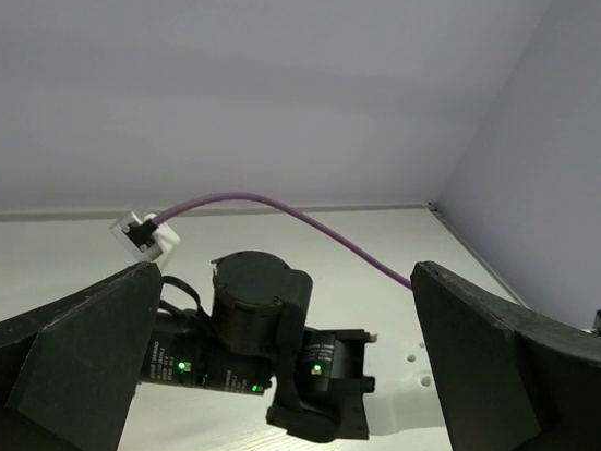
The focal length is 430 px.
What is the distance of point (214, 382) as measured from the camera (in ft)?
1.06

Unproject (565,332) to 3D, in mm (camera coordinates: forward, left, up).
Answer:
(83, -52, -21)

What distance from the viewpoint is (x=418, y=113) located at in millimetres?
898

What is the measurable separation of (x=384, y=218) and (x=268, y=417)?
2.311 ft

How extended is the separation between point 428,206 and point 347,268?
422mm

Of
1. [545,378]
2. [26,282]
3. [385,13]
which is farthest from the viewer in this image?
[385,13]

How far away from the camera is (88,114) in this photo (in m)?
0.64

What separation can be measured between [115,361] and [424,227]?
94.3 cm

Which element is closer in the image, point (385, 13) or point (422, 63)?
point (385, 13)

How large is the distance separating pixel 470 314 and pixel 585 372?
1.58 inches

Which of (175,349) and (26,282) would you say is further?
(26,282)

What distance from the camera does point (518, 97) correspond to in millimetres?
918

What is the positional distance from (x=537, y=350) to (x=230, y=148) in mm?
737

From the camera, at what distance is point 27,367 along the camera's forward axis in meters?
0.08

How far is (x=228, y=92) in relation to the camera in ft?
2.30

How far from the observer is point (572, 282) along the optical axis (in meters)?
0.83

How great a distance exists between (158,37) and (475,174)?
76.6 centimetres

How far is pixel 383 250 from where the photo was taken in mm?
875

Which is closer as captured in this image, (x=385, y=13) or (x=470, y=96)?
(x=385, y=13)

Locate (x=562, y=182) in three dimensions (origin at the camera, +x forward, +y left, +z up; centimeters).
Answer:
(84.3, -52.3, 8.6)

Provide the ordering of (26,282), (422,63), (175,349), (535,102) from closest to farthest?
(175,349), (26,282), (422,63), (535,102)

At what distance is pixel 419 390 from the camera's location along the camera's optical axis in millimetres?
305

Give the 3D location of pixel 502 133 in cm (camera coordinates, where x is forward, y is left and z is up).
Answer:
(95.5, -45.6, 20.8)
